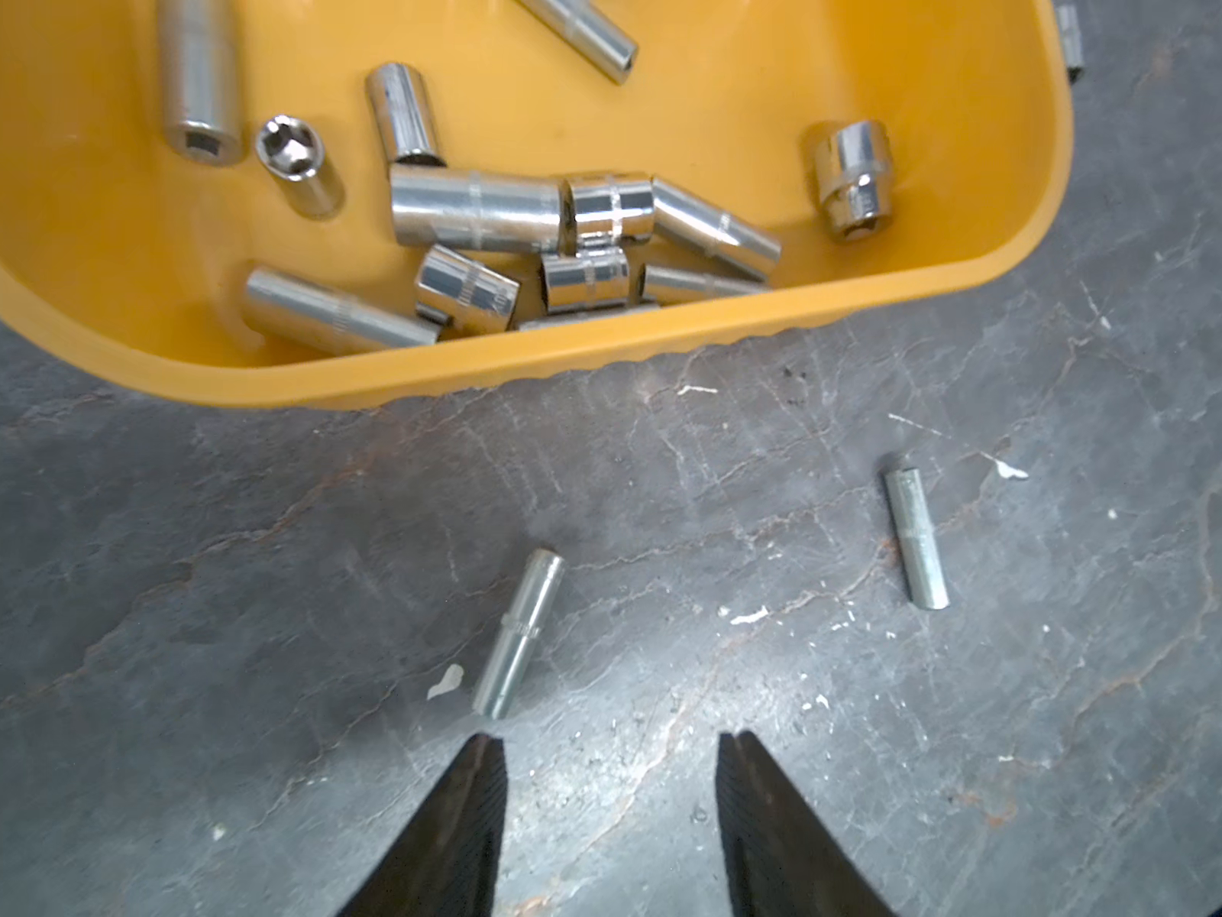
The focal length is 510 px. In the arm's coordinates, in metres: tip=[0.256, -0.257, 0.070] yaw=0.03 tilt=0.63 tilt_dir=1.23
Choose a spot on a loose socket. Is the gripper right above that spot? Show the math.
Loose socket: pixel (518, 633)
Spot straight below the gripper: (555, 663)
Offset right in the picture ~ -0.011 m
Offset up in the picture ~ 0.009 m
Picture right, in the arm's axes = (cos(yaw), sin(yaw)) = (cos(0.03), sin(0.03)) = (1.000, 0.030)
Picture up, in the arm's axes = (-sin(yaw), cos(yaw)) = (-0.030, 1.000)
Move = offset right * picture right + offset up * picture up = -0.011 * (1.000, 0.030) + 0.009 * (-0.030, 1.000) = (-0.011, 0.009) m
Goal = tip + move = (0.256, -0.257) + (-0.011, 0.009) = (0.245, -0.248) m
Distance to move = sqrt((-0.011)**2 + 0.009**2) = 0.014 m
Lined up (within 0.02 m)? 0.014 < 0.02, so yes
